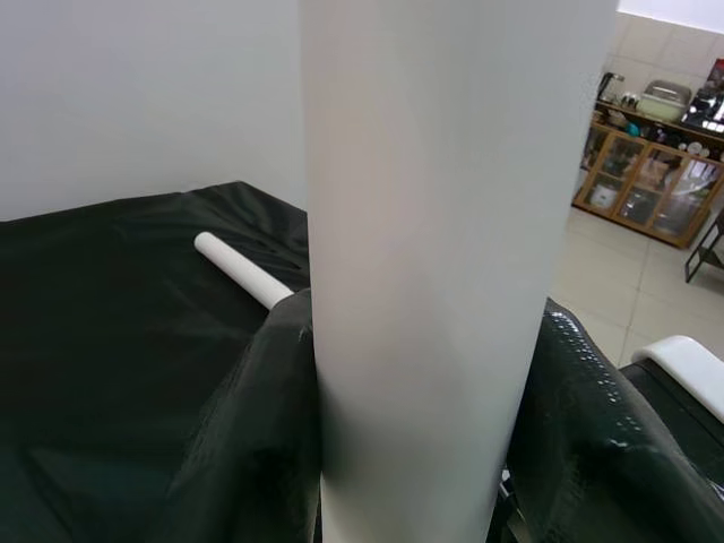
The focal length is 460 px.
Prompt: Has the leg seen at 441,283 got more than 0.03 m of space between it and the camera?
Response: Yes

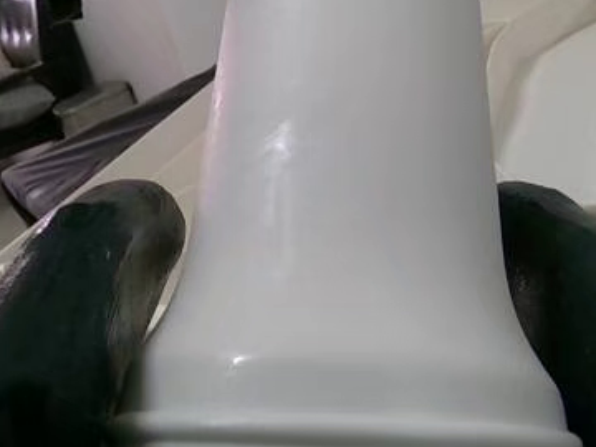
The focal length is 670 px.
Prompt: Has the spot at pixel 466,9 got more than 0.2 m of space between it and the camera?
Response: No

